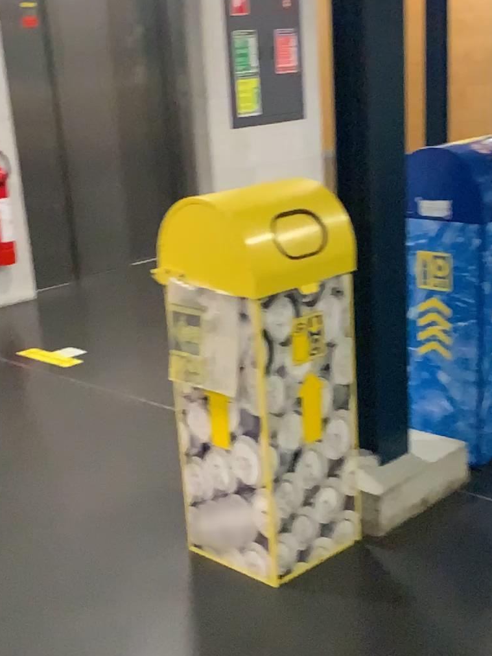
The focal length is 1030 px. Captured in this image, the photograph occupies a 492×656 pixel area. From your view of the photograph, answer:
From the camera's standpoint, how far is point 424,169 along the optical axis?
3399 mm

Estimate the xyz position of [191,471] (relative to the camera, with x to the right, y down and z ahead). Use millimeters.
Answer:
(-154, 408, 2947)

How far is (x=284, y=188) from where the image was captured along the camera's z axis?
2.72 metres

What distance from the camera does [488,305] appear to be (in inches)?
134

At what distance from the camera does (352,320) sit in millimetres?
3138

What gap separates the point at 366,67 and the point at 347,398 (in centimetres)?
96

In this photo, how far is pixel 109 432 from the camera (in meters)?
4.03

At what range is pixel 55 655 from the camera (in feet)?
8.40

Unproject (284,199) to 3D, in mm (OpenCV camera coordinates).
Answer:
(101, -337, 2726)

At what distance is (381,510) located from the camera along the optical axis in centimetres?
310

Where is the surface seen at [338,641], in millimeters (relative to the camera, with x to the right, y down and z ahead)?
(227, 780, 2536)

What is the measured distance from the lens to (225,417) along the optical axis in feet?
9.23

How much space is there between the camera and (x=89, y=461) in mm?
3761
